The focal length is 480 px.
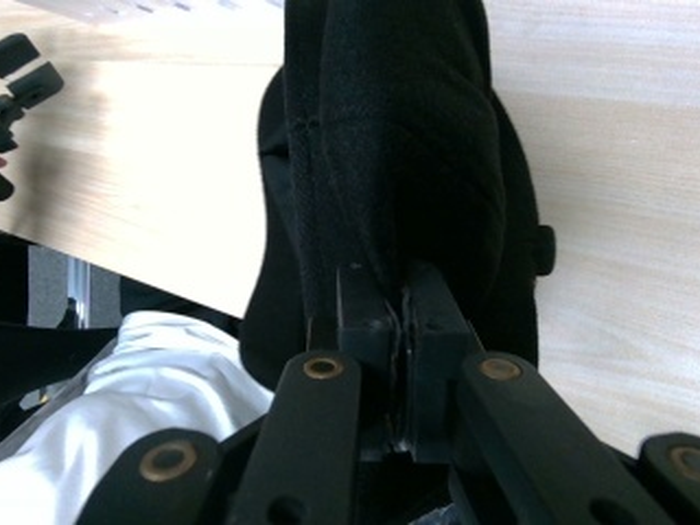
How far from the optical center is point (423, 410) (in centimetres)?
8.1

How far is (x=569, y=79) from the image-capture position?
0.253m

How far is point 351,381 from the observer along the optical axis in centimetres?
7.1

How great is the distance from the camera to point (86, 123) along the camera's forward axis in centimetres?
43.5

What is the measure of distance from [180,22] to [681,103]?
0.342m

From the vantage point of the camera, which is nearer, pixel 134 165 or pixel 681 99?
pixel 681 99

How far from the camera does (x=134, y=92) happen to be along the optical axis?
402mm

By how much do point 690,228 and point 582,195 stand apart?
0.173 feet

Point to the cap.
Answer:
(394, 154)

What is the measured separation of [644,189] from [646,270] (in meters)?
0.043

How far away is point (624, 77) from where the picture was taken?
242 millimetres

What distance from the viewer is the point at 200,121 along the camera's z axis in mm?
375

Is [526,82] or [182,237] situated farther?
[182,237]

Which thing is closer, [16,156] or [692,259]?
[692,259]

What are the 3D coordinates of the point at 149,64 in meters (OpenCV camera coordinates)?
(-0.166, -0.164, 0.389)

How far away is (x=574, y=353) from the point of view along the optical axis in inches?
11.01

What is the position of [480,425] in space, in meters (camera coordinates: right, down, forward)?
(0.018, 0.023, 0.067)

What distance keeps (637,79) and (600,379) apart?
16.4 centimetres
